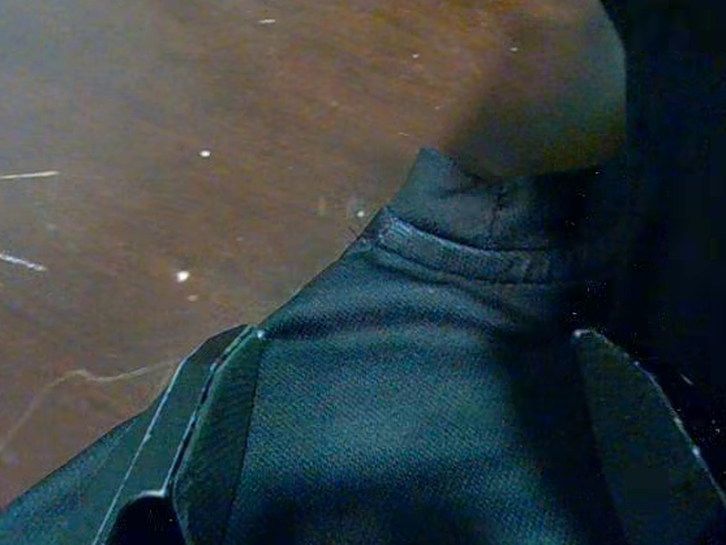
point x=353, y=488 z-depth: 3.6in
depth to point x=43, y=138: 6.1in
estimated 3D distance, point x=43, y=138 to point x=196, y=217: 2.2in
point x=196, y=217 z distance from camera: 5.5in
